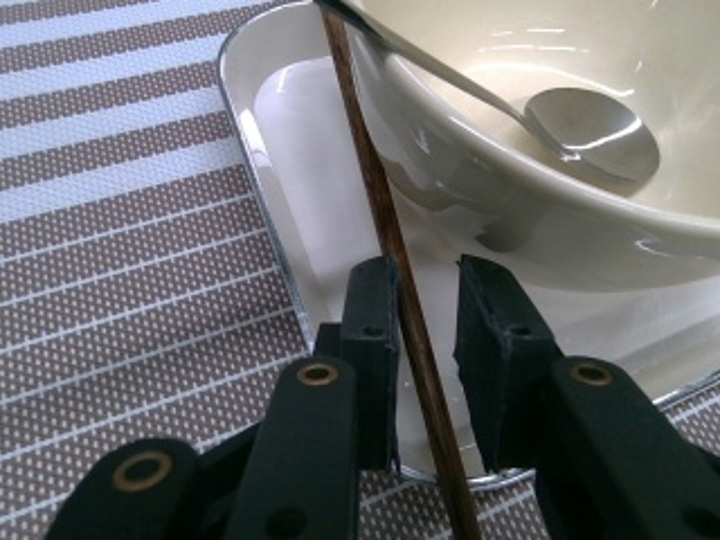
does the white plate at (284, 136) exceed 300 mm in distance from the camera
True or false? False
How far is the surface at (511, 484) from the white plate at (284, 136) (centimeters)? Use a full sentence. Measured in 3D, the distance from the surface at (511, 484) to the white plate at (284, 136) is 11.7 cm.
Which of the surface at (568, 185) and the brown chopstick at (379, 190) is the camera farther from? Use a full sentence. Between the surface at (568, 185) and the brown chopstick at (379, 190), the one lying at greater depth is the brown chopstick at (379, 190).
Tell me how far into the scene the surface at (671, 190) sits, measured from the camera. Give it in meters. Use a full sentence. In camera coordinates, the surface at (671, 190) has a depth of 0.137 m.
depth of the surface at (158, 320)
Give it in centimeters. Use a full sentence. From the lens, the surface at (158, 320) is about 12.7 cm away.
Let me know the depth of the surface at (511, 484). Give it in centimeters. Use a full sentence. Relative to the camera, the surface at (511, 484) sits at a depth of 10.6 cm.
